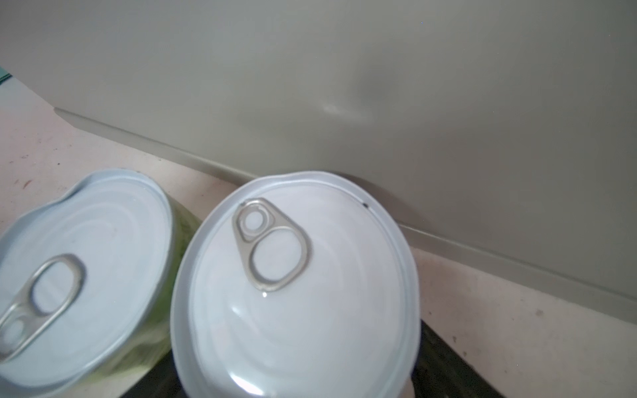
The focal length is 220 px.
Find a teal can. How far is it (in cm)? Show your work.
Position in the image: (292, 303)
Endpoints: (176, 284), (418, 284)
Span in pixels = 418 - 176 = 242 px
Actual span ≈ 7.5 cm
Depth = focal length · actual span / span in pixels = 220 · 7.5 / 242 = 6.8 cm
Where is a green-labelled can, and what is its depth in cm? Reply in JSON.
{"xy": [86, 268], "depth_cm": 8.1}
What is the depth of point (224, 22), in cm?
6.1
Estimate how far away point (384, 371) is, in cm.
5.7
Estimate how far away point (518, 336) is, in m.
0.105
